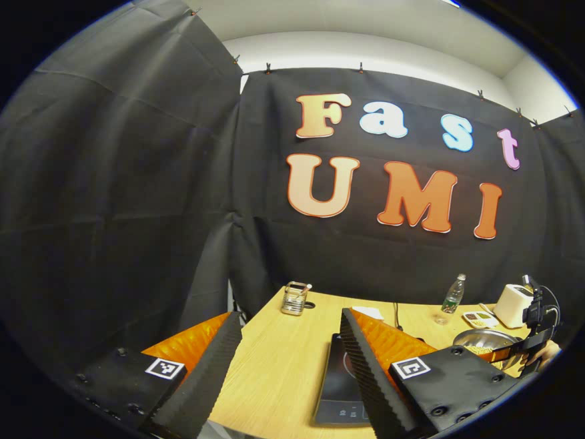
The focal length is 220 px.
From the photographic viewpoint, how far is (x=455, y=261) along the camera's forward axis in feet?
2.63

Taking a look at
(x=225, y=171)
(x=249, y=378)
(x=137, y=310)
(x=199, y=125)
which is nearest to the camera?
(x=249, y=378)

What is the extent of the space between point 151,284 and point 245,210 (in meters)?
0.58

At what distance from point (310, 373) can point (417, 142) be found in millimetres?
1074

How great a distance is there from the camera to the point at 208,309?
818 millimetres

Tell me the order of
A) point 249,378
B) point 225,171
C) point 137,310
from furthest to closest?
point 225,171 → point 137,310 → point 249,378

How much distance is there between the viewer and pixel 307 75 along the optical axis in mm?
899

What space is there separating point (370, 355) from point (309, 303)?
2.472 ft

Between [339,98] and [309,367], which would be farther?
[339,98]

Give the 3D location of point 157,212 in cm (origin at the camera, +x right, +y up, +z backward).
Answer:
(-44.1, 2.6, -60.1)

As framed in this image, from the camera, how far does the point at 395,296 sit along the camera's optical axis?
0.89 meters

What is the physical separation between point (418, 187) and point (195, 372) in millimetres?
1015

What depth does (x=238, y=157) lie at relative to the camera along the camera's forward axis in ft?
3.27

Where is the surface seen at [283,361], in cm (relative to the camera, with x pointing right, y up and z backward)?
(-2.0, -40.1, -42.3)

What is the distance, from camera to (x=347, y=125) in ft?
2.87

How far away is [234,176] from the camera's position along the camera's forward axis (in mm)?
1003

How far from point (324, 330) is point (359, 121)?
0.98 m

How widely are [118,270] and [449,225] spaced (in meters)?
1.30

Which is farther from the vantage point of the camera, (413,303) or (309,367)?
(413,303)

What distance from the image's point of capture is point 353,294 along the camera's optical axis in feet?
3.06

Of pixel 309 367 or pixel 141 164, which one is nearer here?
pixel 309 367

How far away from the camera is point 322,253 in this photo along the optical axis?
94.2cm

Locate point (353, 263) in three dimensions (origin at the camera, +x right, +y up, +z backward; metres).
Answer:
(0.275, -0.224, -0.921)
